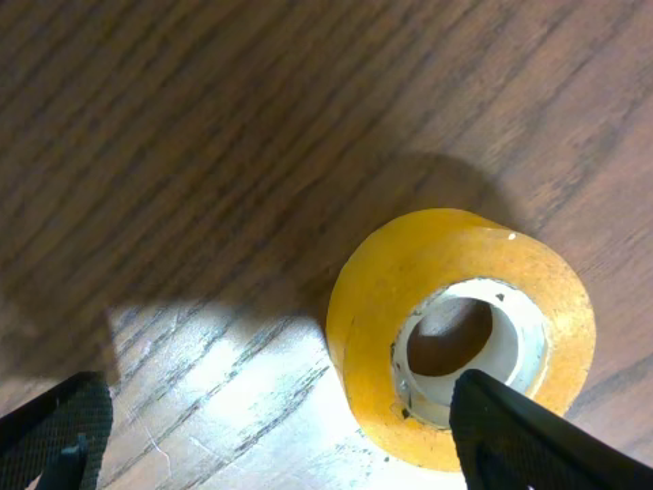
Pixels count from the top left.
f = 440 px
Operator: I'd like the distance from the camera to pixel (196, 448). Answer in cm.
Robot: 10.9 cm
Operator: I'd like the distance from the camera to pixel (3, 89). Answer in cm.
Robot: 8.0 cm
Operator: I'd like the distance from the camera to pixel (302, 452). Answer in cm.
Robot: 11.5 cm
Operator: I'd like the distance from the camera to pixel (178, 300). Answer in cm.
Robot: 9.8 cm
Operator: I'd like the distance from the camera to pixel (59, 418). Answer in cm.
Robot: 6.8 cm
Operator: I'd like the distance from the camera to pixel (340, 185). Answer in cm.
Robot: 9.7 cm
